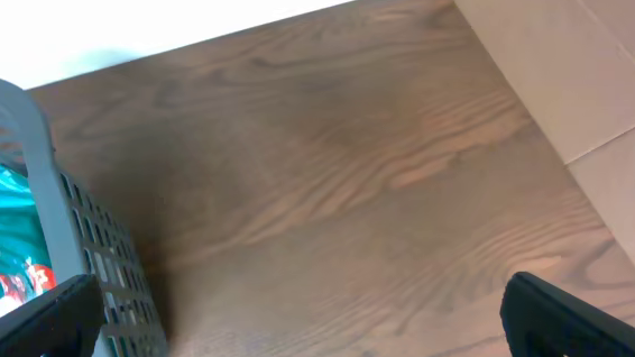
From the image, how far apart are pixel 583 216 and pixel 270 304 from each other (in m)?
0.475

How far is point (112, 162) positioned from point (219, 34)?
0.275 metres

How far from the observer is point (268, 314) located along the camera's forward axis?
1.543ft

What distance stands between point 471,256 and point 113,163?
53.3 cm

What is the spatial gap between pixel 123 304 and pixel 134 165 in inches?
19.92

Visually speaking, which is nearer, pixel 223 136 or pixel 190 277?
pixel 190 277

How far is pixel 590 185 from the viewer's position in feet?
1.804

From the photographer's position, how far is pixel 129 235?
0.473 m

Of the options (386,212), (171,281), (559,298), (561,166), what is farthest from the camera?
(561,166)

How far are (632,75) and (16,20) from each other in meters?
0.780

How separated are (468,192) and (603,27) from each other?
0.863 feet

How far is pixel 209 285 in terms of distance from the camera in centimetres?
47.7

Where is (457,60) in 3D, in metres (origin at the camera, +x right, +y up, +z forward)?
(0.242, 0.205, 0.632)

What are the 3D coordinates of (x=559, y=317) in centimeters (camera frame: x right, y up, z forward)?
(5.1, -2.9, 7.8)

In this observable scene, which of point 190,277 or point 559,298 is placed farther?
point 190,277

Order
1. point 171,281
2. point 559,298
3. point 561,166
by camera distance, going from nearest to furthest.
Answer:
point 559,298, point 171,281, point 561,166

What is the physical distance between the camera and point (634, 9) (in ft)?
1.384

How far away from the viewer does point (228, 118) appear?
1.850 feet

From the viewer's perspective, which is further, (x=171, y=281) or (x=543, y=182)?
(x=543, y=182)

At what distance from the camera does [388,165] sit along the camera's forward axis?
55.5cm

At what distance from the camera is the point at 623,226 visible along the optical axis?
0.524 meters

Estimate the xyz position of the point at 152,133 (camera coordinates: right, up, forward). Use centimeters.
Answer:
(-25.3, 7.0, 54.7)

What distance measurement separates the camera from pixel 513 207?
54.6 cm
